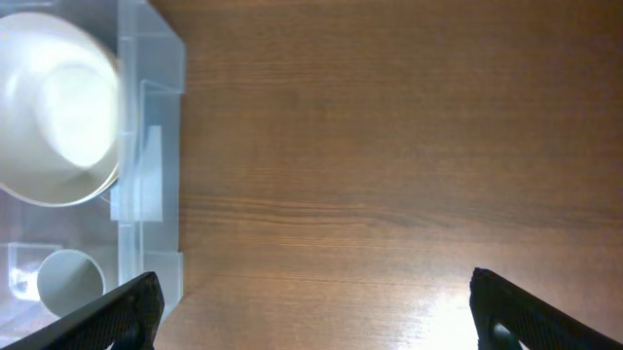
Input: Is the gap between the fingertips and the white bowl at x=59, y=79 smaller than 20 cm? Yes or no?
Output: No.
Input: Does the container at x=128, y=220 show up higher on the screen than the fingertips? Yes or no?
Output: Yes.
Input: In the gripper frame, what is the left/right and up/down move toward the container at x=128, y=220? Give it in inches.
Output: It's 6.3 in left and 3.2 in down in the gripper's frame.
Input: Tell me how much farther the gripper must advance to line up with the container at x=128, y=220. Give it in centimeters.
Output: Looks like 16.2 cm.
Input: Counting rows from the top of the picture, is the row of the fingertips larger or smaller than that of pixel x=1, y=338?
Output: The row number is smaller for the fingertips.
